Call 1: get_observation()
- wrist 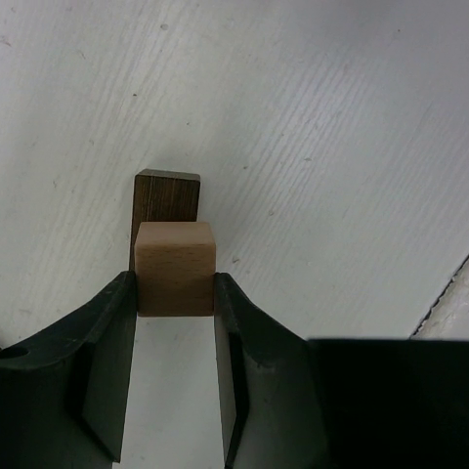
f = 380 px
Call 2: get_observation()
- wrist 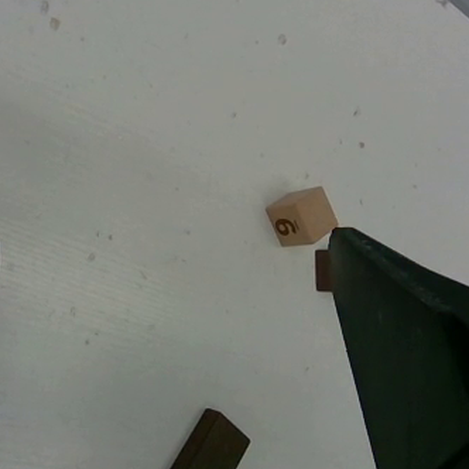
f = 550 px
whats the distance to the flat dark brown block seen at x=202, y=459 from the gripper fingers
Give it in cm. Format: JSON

{"result_cm": 20.8}

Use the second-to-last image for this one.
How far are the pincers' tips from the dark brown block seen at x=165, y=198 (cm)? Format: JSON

{"result_cm": 4.9}

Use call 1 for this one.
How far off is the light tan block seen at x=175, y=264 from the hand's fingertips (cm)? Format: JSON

{"result_cm": 1.7}

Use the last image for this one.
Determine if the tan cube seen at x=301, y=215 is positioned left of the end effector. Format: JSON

{"result": false}

